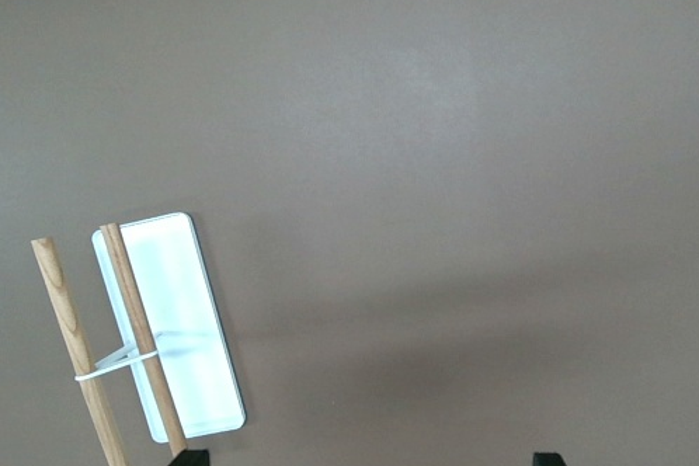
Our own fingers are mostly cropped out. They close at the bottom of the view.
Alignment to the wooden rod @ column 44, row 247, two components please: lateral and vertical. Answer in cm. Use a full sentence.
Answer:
Lining up the fingers on the wooden rod @ column 44, row 247 means moving them 28.4 centimeters left and 4.6 centimeters up.
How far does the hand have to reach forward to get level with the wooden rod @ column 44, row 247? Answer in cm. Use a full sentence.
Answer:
The axial distance from the jaws to the wooden rod @ column 44, row 247 is 27.5 centimeters.
